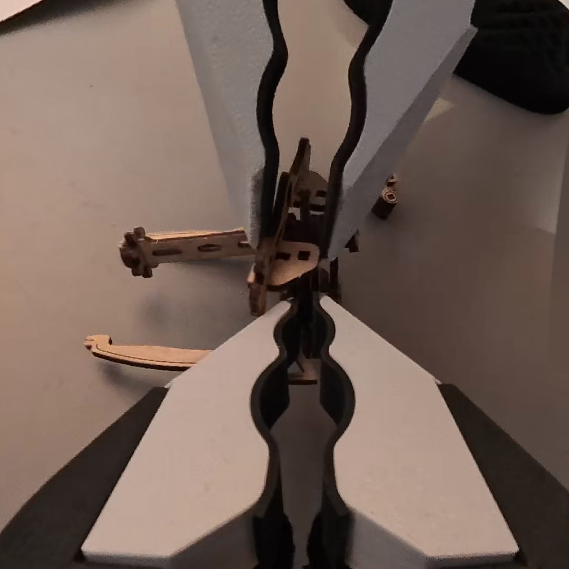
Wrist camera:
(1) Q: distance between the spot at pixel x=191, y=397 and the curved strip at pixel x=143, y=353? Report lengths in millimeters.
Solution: Around 68mm.
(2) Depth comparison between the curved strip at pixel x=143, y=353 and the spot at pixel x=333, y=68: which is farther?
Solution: The spot at pixel x=333, y=68.
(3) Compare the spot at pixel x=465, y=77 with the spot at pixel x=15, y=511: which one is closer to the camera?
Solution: The spot at pixel x=15, y=511.
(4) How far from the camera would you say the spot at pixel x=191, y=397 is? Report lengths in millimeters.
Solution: Around 92mm.
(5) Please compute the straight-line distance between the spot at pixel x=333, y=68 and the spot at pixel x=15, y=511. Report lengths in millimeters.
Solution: Around 268mm.
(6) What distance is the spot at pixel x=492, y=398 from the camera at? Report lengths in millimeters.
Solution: Around 193mm.
